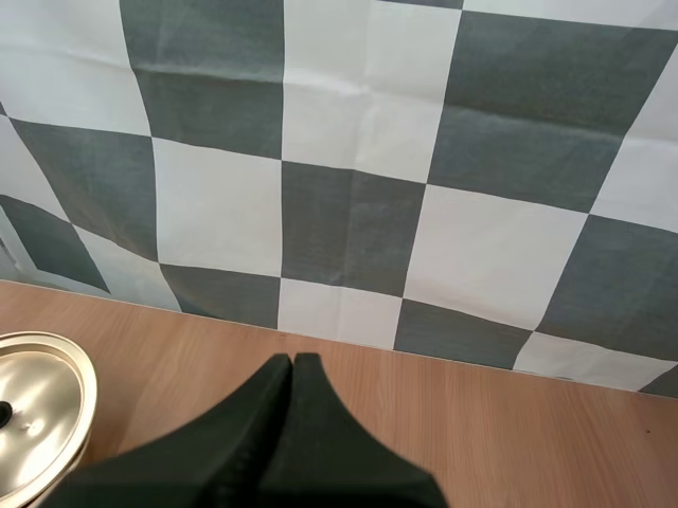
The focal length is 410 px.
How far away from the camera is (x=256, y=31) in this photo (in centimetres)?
37.7

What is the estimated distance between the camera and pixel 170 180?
0.480 meters

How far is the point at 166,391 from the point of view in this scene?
0.478m

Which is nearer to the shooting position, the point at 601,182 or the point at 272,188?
the point at 601,182

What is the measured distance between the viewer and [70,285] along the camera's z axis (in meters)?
0.693

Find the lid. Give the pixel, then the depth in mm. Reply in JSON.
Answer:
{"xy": [39, 407], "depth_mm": 377}

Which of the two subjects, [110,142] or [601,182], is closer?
[601,182]

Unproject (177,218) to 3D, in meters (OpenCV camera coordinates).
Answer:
(-0.201, -0.049, 0.501)

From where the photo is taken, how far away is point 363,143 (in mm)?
416

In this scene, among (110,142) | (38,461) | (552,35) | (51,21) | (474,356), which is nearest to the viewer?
(552,35)

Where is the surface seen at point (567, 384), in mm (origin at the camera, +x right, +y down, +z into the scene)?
(288, 162, 520)

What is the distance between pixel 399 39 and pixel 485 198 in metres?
0.170

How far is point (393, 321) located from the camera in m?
0.529

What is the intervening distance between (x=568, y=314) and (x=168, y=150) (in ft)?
1.591

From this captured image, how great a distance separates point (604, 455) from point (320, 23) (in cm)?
53.9

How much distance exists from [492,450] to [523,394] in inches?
3.61

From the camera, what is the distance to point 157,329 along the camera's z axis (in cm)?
54.2

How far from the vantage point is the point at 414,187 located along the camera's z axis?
0.426 m
